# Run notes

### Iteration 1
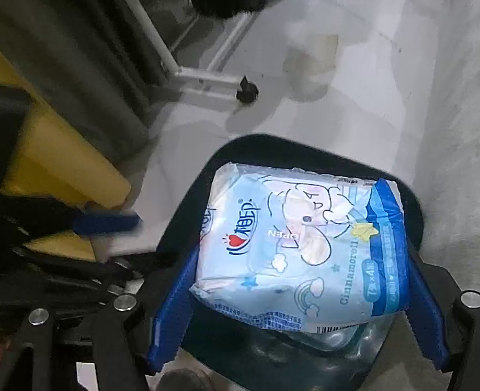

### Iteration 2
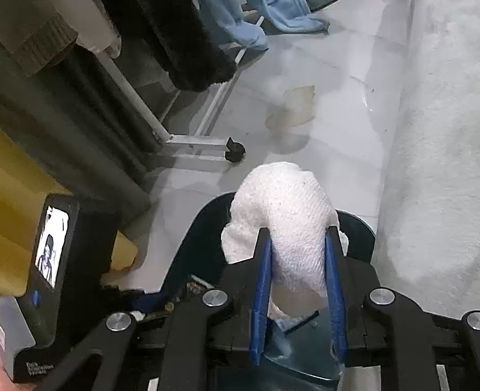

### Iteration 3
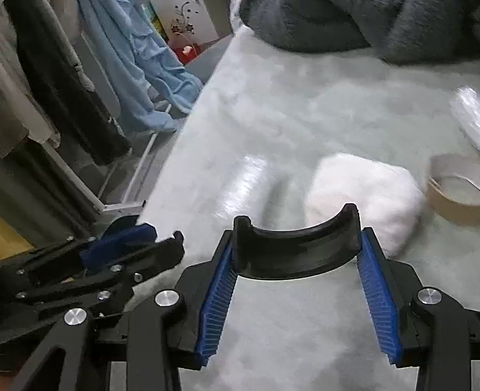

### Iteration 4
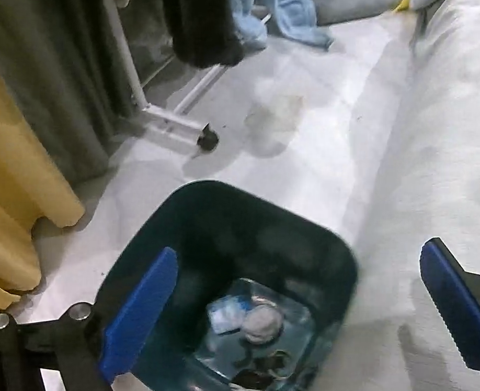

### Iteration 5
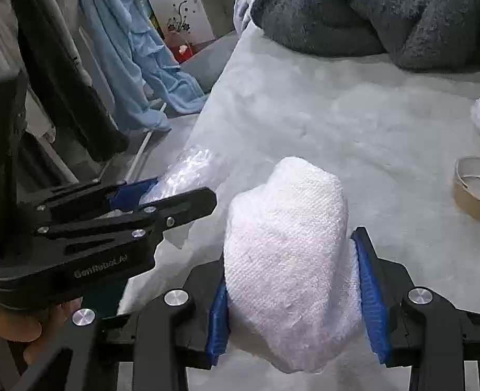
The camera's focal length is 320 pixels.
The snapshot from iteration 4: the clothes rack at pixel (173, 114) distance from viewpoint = 74.5 centimeters
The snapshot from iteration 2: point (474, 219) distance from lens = 12.5 centimeters
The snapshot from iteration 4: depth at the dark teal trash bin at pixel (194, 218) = 39.6 centimeters
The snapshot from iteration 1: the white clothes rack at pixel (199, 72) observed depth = 70.9 centimeters
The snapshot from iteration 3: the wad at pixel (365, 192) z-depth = 17.5 centimeters
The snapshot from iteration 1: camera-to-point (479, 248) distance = 11.8 centimeters
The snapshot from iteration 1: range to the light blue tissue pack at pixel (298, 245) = 9.8 centimeters
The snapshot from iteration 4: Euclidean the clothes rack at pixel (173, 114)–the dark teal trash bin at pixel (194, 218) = 42.6 centimeters
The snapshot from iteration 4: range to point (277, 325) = 49.4 centimeters
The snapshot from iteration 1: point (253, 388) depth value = 23.4 centimeters
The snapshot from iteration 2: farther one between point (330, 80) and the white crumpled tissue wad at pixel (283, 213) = Point (330, 80)
